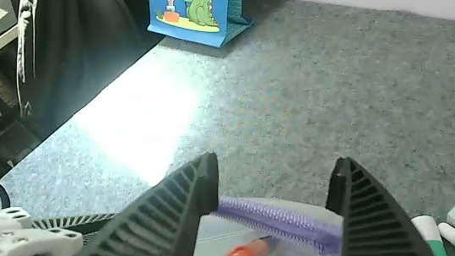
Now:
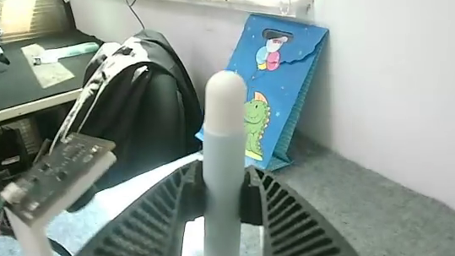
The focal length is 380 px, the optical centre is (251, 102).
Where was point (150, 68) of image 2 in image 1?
out of view
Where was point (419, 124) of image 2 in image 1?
out of view
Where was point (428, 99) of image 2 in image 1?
out of view
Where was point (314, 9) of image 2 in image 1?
out of view
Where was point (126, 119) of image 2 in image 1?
[72, 37]
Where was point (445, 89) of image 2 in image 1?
out of view
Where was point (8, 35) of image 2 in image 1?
out of view
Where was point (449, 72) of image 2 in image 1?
out of view
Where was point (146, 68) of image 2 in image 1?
out of view
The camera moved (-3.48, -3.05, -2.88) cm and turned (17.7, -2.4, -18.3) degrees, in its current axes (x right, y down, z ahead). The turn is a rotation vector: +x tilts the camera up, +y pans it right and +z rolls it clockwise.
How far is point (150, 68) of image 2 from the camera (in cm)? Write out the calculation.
Match in image 1: out of view, so can't triangulate
Depth by eye ≈ 87.1 cm
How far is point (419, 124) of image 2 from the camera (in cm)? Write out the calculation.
Match in image 1: out of view, so can't triangulate
Depth by eye ≈ 52.6 cm
